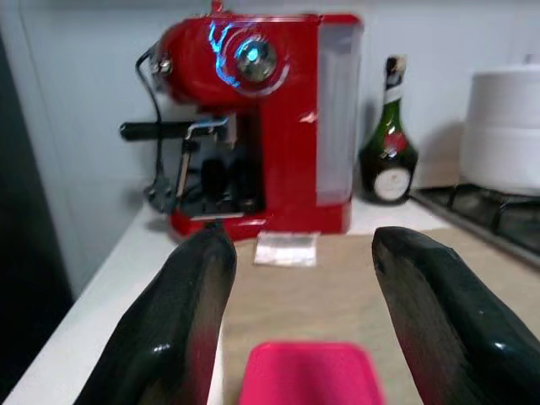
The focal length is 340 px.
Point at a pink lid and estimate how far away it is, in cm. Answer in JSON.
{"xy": [307, 371], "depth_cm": 16.6}
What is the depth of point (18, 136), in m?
0.520
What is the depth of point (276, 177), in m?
0.431
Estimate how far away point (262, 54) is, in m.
0.375
